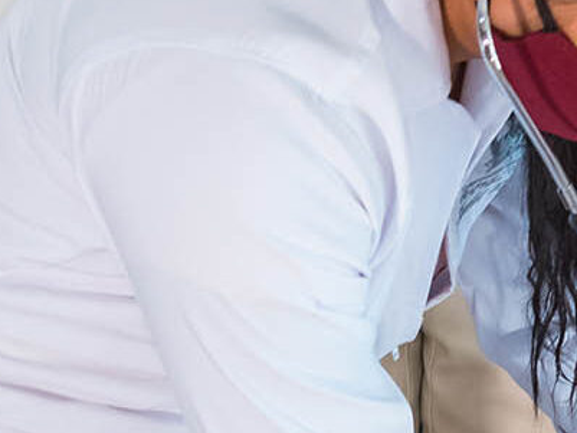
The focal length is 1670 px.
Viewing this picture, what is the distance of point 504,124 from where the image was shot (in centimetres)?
123

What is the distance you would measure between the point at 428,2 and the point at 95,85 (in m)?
0.20

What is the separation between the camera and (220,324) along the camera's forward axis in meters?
0.94

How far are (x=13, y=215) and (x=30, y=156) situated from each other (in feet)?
0.16

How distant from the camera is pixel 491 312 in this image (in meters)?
1.43

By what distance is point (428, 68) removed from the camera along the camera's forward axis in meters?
1.03

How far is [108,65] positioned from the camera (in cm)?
97

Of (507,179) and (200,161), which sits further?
(507,179)

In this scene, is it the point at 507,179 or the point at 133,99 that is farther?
the point at 507,179

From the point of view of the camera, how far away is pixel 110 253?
1091mm

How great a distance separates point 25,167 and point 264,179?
22cm

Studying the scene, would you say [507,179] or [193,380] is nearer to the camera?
[193,380]

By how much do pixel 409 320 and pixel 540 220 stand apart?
191 mm

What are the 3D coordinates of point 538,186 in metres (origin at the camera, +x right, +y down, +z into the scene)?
(0.20, -0.02, 1.32)

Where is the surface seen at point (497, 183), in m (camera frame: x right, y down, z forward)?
(0.16, -0.03, 1.31)

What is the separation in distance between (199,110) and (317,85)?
0.07 m

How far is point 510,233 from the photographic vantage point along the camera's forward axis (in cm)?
139

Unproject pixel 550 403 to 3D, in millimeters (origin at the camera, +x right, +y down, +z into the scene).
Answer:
(227, 164, 1445)

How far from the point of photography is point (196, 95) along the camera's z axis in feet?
3.06

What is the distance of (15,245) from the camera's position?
1112 mm

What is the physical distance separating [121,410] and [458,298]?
2.54 ft
